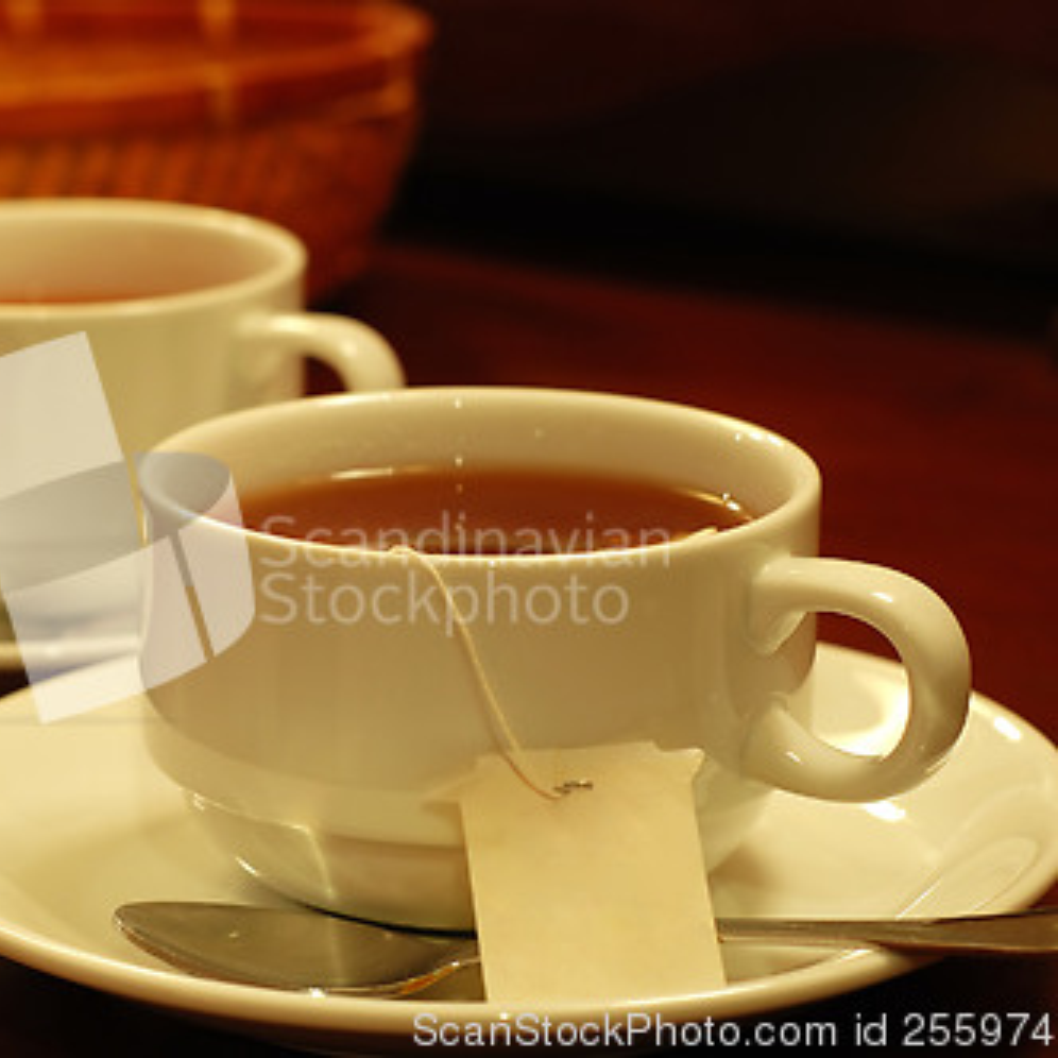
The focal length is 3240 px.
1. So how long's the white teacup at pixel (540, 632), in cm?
9.8
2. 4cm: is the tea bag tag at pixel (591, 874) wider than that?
no
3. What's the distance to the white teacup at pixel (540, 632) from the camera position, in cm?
38.7
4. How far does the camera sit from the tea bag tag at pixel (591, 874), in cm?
39.3
